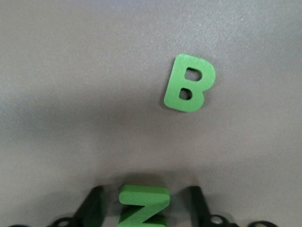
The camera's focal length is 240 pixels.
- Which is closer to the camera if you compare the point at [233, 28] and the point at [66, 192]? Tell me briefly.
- The point at [233, 28] sits closer.
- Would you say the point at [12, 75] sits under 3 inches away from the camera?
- No.
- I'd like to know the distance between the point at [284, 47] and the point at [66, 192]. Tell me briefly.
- It comes to 6.2 inches.
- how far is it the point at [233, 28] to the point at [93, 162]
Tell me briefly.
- roughly 4.5 inches
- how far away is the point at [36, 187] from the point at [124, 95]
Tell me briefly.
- Looks like 3.2 inches.
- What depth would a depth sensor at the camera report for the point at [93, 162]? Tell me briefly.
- Approximately 5.9 inches.
